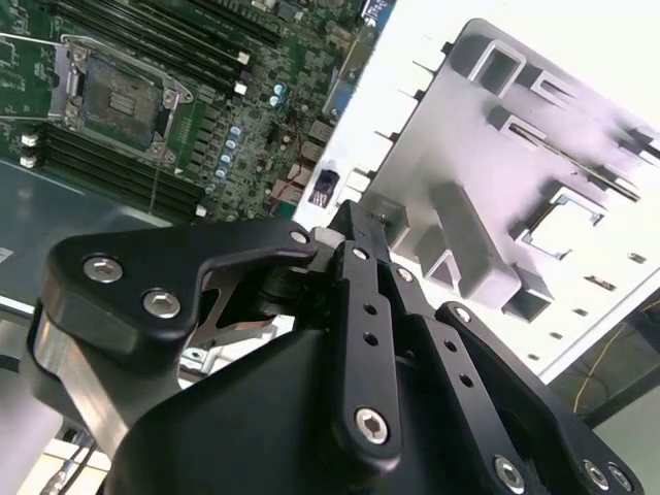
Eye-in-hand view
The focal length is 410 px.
**how far apart the surface at <656, 378> and the surface at <384, 439>
(A) 813 millimetres (B) 1313 millimetres (C) 2120 millimetres (D) 504 millimetres**
C

**What's the distance from my viewpoint to the surface at <112, 336>?
(A) 68 millimetres (B) 34 millimetres (C) 9 millimetres (D) 17 millimetres**
A

**Please identify which of the surface at <599, 53> and the surface at <656, 378> is nearest the camera.
(A) the surface at <599, 53> (B) the surface at <656, 378>**
A

**How far away does the surface at <497, 196> sit from the point where this was shot?
(A) 175 millimetres (B) 374 millimetres**
B

**hey which is further back, the surface at <371, 192> or the surface at <384, 439>
(A) the surface at <371, 192> (B) the surface at <384, 439>**
A

**How far back from the lens is the surface at <499, 246>?
(A) 1017 millimetres (B) 1618 millimetres (C) 402 millimetres (D) 640 millimetres**
C

